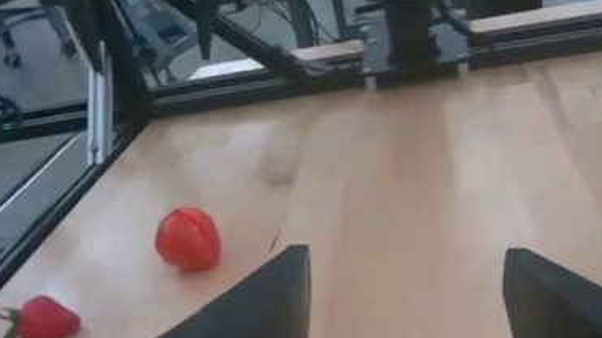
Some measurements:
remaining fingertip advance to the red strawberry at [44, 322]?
19.9 cm along the approach axis.
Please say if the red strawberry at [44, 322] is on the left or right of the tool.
Left, that's it.
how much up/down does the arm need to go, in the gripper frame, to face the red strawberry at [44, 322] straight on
The red strawberry at [44, 322] is 14.8 cm down.
